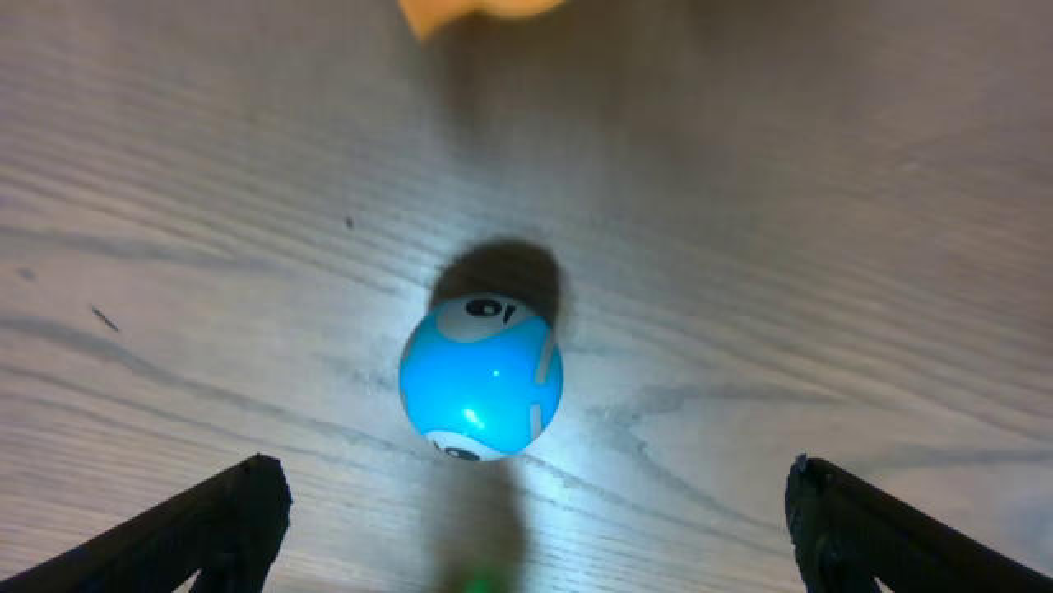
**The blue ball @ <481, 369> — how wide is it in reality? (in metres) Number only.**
0.055

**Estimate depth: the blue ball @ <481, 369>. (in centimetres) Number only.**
17.0

